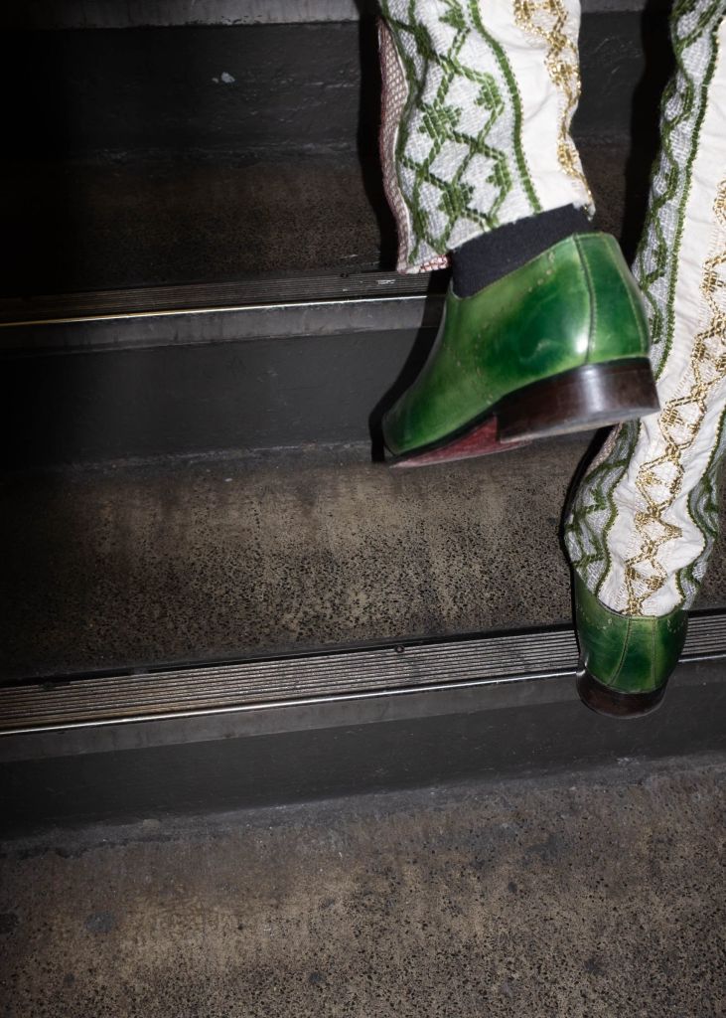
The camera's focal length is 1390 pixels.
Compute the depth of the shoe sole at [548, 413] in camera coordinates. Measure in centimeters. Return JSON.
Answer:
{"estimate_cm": 105.2}
